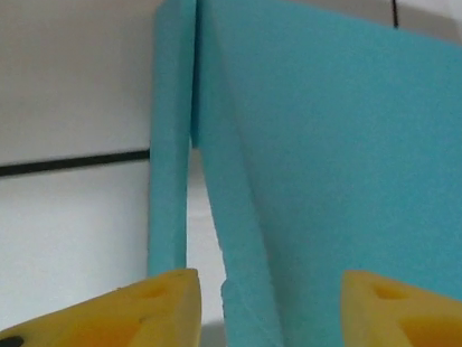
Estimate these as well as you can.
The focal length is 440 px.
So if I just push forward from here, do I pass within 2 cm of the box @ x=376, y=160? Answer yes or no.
no
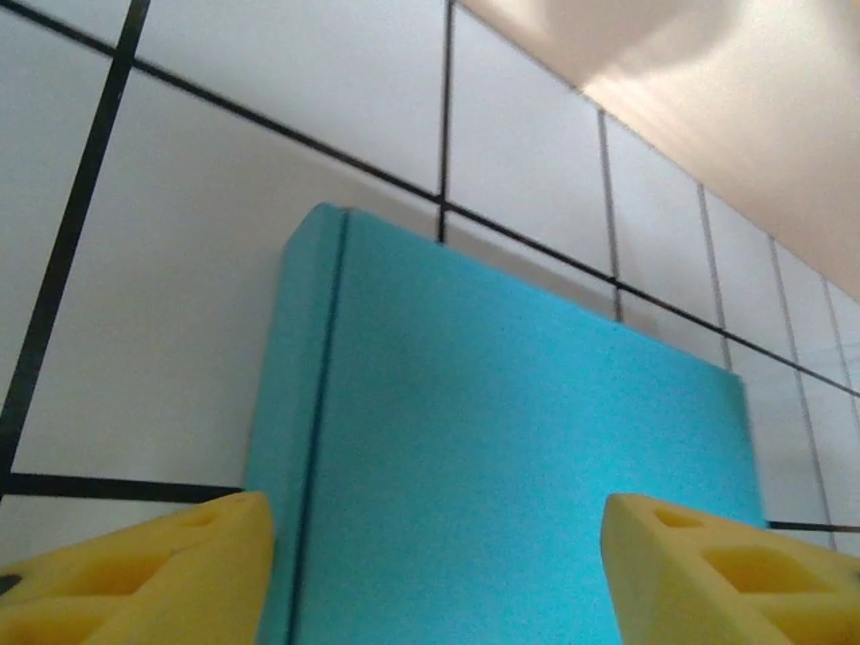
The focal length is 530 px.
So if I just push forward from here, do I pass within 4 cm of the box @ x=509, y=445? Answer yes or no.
yes
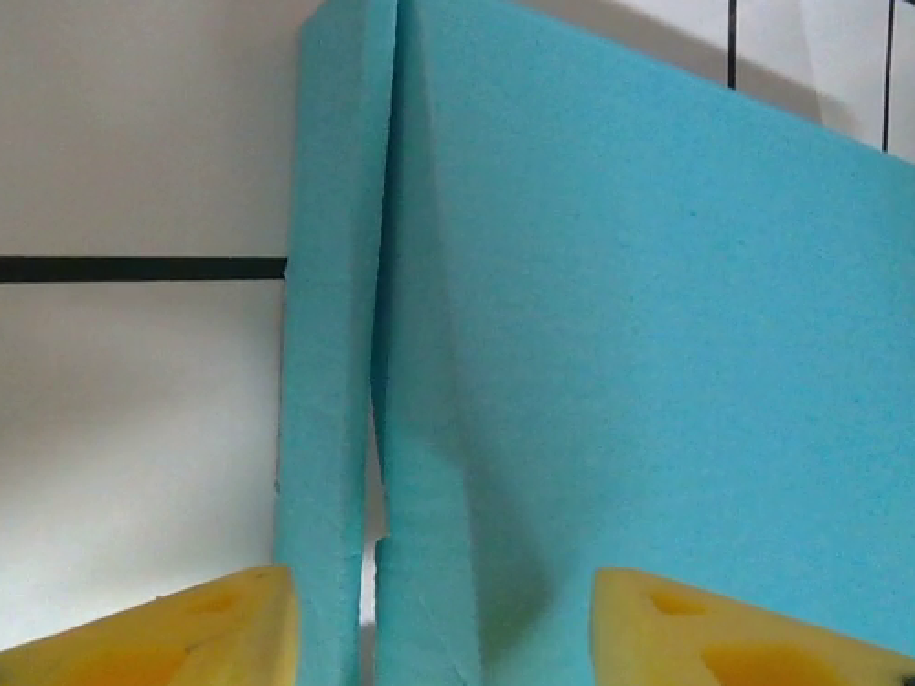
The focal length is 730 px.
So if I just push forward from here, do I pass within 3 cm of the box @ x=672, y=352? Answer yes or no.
no
